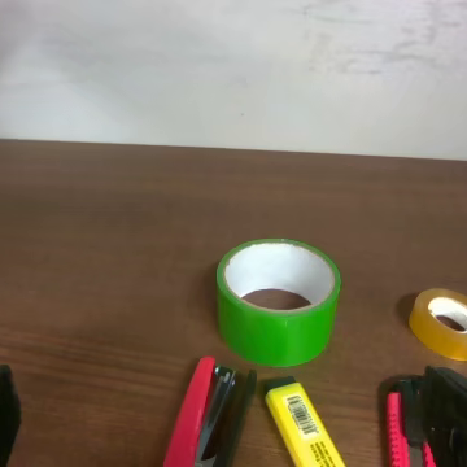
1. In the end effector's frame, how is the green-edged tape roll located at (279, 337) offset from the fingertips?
0.037 m right, 0.109 m down, 0.154 m forward
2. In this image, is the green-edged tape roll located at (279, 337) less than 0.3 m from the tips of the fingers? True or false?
true
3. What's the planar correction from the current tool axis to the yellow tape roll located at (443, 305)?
0.170 m right, 0.115 m down
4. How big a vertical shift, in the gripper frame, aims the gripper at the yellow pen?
0.133 m down
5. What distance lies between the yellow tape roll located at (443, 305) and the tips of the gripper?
0.287 m
